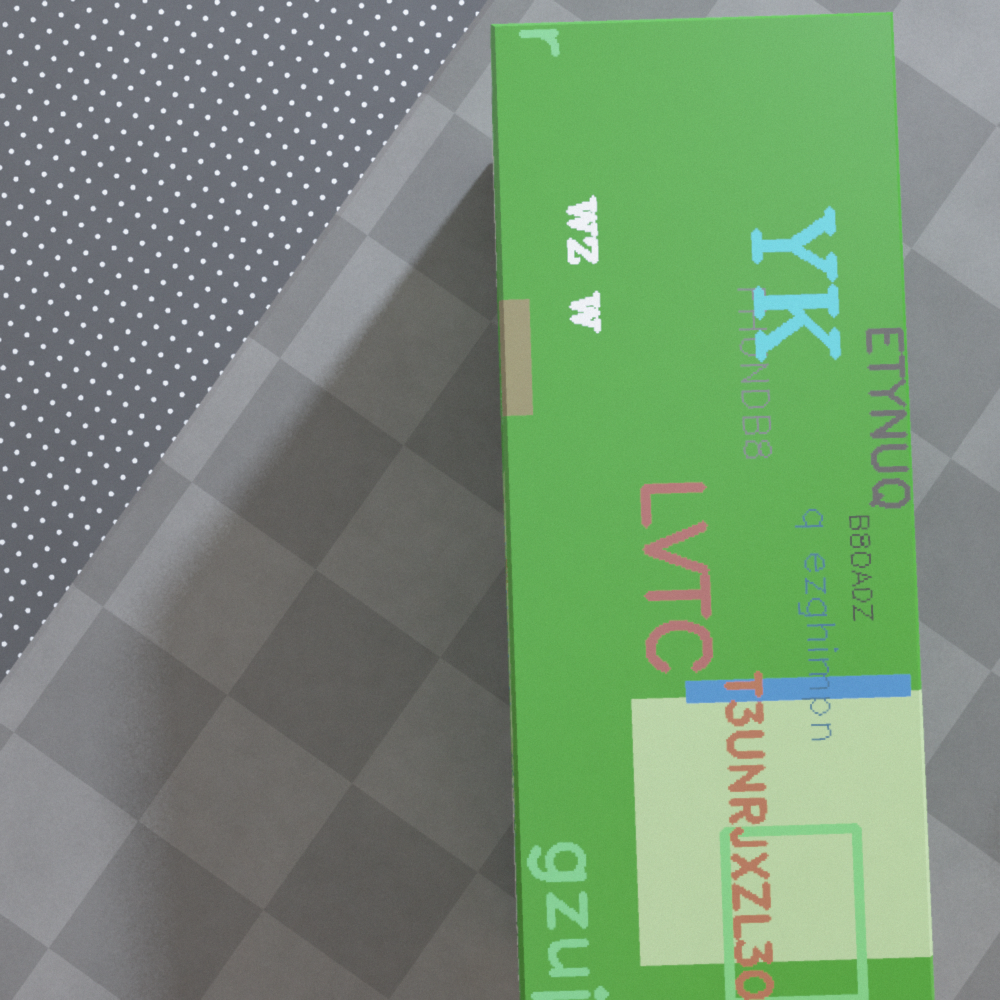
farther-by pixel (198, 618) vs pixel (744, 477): 0.069m
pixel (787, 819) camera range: 0.186m
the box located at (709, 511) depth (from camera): 0.188m
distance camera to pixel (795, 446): 0.188m
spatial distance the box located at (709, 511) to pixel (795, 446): 0.019m
